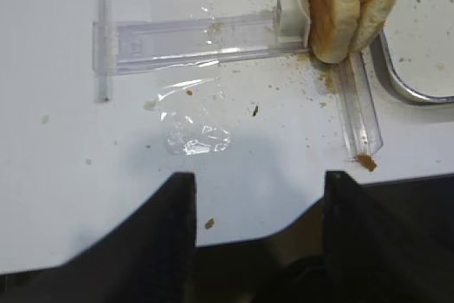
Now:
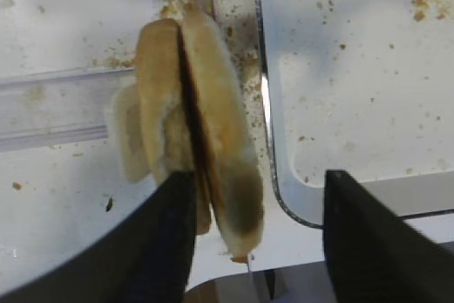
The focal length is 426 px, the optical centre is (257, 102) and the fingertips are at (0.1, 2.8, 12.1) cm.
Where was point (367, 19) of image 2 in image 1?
out of view
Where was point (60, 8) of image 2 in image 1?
out of view
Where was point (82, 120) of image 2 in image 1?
[242, 46]
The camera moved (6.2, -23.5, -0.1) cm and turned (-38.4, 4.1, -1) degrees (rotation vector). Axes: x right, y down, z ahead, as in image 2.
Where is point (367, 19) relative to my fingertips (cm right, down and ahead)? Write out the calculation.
In image 1: out of view, so can't triangulate
Depth ≈ 21.4 cm
Right of the camera = (x − centre x) × depth / focal length = (367 − 257) × 21.4 / 426 = 5.5 cm
Down from the camera = (y − centre y) × depth / focal length = (19 − 102) × 21.4 / 426 = -4.2 cm
From the fingertips = (right, down, depth) − fingertips = (5.5, -4.2, 21.4) − (0.1, 2.8, 12.1) = (5.4, -7.0, 9.3) cm
Between the fingers? no
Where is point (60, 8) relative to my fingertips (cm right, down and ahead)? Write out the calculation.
In image 1: out of view, so can't triangulate
Depth ≈ 20.3 cm
Right of the camera = (x − centre x) × depth / focal length = (60 − 257) × 20.3 / 426 = -9.4 cm
Down from the camera = (y − centre y) × depth / focal length = (8 − 102) × 20.3 / 426 = -4.5 cm
From the fingertips = (right, down, depth) − fingertips = (-9.4, -4.5, 20.3) − (0.1, 2.8, 12.1) = (-9.5, -7.3, 8.2) cm
Between the fingers? no
